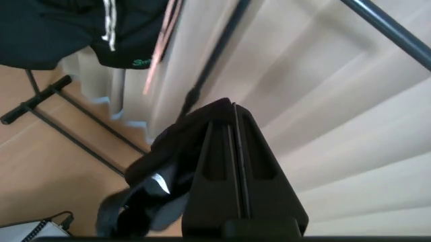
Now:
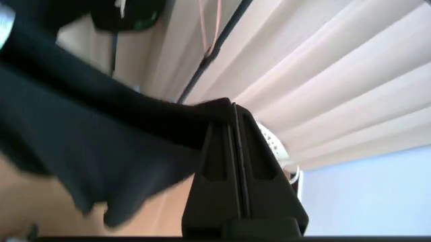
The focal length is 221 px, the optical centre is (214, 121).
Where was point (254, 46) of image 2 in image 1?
[254, 97]
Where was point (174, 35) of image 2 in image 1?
[174, 77]
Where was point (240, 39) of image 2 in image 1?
[239, 88]
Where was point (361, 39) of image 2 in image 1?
[370, 103]
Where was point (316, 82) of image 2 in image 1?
[321, 145]
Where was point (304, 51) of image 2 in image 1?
[306, 109]
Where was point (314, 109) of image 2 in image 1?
[322, 175]
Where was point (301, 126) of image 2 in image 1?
[307, 193]
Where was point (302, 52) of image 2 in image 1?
[304, 110]
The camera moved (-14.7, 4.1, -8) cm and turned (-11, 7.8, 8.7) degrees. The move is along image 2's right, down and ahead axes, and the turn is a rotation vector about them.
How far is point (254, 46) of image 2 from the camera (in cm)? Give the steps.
In image 1: (254, 97)
Lens distortion: small
With the camera's turn undone = (254, 97) rotated by (11, -7.8, -8.7) degrees = (217, 50)
Disparity in x = 217 - 254 = -37 px
Pixels from centre = 217 - 214 = 3 px
Depth = (focal length * move right - pixels from centre * move ahead) / disparity = (221 * (-14.7) - 3 * (-8)) / (-37) = (-3248.7 - (-24)) / (-37) = -3224.7 / (-37) = 87.2 cm
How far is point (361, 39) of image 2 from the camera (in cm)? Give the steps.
In image 1: (370, 103)
Lens distortion: small
With the camera's turn undone = (370, 103) rotated by (11, -7.8, -8.7) degrees = (327, 42)
Disparity in x = 327 - 361 = -34 px
Pixels from centre = 327 - 214 = 113 px
Depth = (focal length * move right - pixels from centre * move ahead) / disparity = (221 * (-14.7) - 113 * (-8)) / (-34) = (-3248.7 - (-904)) / (-34) = -2344.7 / (-34) = 69.0 cm
